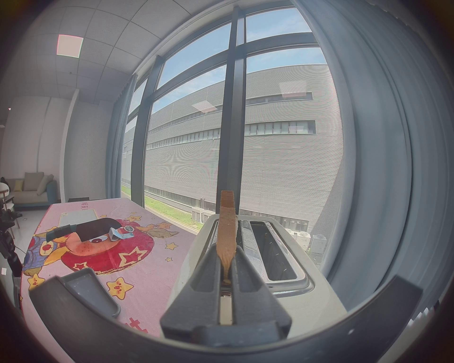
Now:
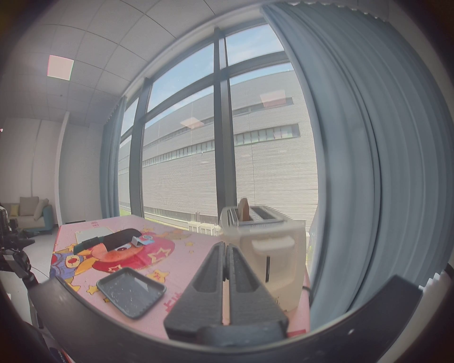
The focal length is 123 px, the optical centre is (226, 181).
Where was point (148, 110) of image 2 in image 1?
[157, 88]
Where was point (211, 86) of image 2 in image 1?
[225, 64]
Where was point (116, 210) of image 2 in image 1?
[117, 190]
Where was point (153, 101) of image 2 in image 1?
[162, 80]
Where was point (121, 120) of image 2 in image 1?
[129, 98]
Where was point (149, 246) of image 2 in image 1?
[125, 241]
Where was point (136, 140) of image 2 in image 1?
[142, 120]
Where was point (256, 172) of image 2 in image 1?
[266, 165]
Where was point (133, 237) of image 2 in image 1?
[111, 229]
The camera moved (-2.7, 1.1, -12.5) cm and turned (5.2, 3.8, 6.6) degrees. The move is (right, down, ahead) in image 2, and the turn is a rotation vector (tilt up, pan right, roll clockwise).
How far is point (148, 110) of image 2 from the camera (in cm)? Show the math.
In image 1: (157, 88)
Lens distortion: too large to triangulate
Depth ≈ 159.0 cm
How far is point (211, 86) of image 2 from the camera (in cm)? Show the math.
In image 1: (225, 64)
Lens distortion: too large to triangulate
Depth ≈ 97.6 cm
